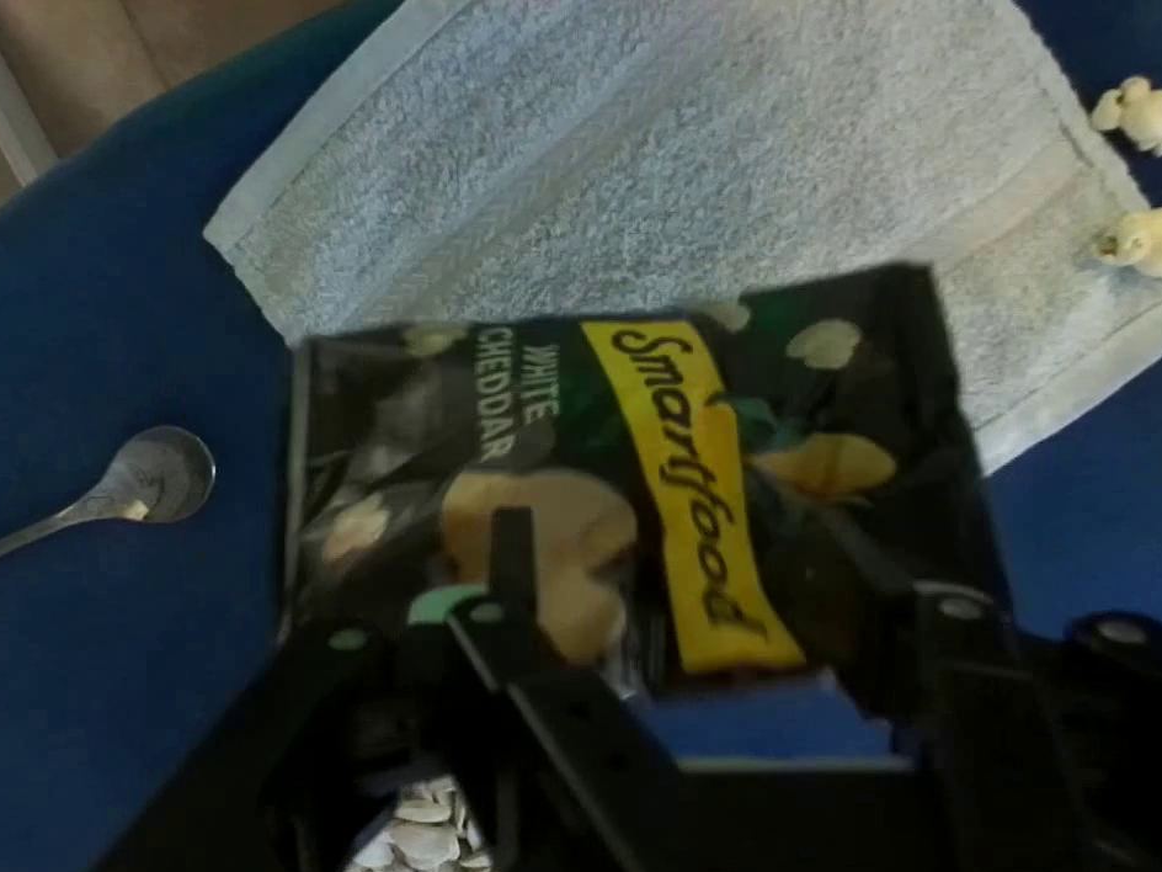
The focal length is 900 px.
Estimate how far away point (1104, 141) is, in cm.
27.1
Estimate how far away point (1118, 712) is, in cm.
11.2
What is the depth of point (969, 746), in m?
0.090
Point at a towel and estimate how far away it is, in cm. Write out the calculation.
Position in the image: (569, 155)
Edge pixels: (305, 107), (1089, 252)
Apparent size = sqrt((1089 - 305)^2 + (252 - 107)^2) = 797 px
True size ≈ 25.1 cm
Distance = focal length * true size / apparent size = 900 * 25.1 / 797 = 28.3 cm
